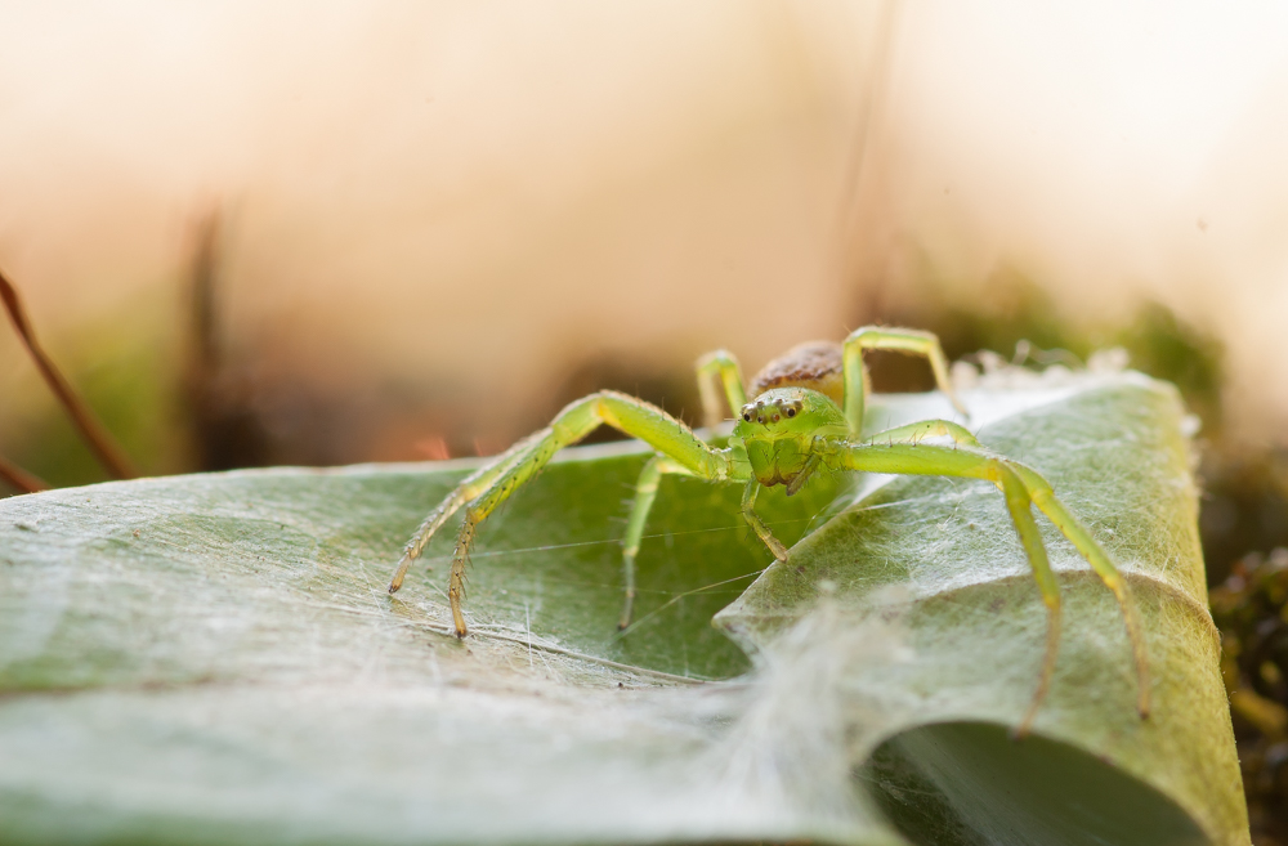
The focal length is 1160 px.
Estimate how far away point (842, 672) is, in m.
0.017
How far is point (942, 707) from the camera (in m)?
0.017
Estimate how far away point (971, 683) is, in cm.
1.7
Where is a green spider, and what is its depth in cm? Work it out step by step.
Pixel: (791, 456)
Opposite edges: (461, 482), (1090, 533)
Apparent size = √((1090 − 461)² + (533 − 482)²) = 631 px
Physical size ≈ 1.4 cm
Depth = focal length × physical size ÷ apparent size = 1160 × 1.4 ÷ 631 = 2.6 cm
